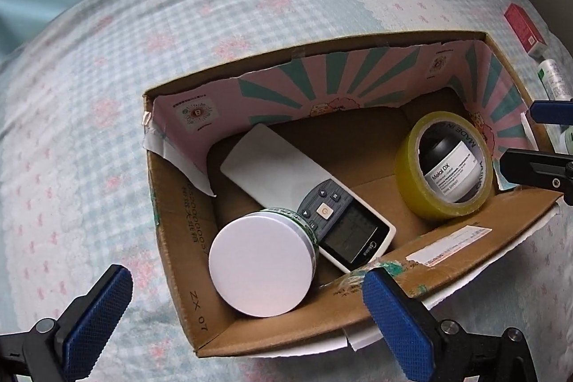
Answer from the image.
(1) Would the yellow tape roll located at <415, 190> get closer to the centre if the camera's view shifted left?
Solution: no
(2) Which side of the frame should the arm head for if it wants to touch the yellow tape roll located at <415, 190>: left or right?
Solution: right
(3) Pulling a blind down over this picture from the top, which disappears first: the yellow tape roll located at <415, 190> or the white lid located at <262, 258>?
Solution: the yellow tape roll
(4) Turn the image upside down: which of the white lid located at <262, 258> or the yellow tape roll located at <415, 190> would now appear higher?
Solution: the white lid
